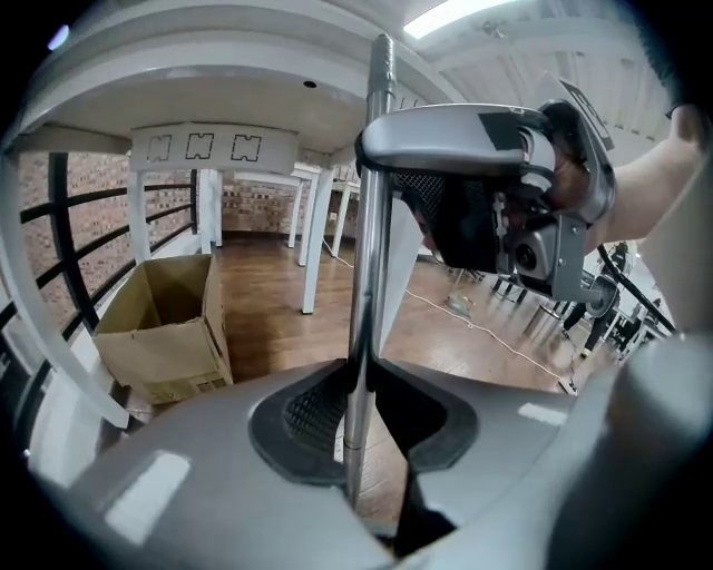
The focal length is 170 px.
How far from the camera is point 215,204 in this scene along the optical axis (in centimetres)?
110.1

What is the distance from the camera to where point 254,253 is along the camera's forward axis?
1297 mm

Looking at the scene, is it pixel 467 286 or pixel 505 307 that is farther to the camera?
pixel 467 286

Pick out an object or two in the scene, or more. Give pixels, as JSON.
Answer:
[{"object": "broom handle", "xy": [364, 278]}]

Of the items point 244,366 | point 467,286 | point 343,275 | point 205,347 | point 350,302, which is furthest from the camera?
point 467,286

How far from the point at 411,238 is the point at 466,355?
2.675 feet

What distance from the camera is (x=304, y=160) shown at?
20.03 inches

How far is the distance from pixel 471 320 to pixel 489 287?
1337mm

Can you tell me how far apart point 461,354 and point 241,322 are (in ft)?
3.500

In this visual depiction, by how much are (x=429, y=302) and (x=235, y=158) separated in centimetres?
131.7

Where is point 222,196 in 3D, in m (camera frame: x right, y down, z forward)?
(-1.317, -0.835, 1.269)

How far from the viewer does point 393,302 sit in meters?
0.293

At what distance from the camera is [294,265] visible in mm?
1272

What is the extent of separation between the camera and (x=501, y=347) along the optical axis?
0.825 metres

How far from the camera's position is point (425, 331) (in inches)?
34.45

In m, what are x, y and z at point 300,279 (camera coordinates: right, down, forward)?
(-0.383, -0.014, 1.088)

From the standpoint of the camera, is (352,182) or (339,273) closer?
(339,273)

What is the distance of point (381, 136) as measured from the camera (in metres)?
0.065
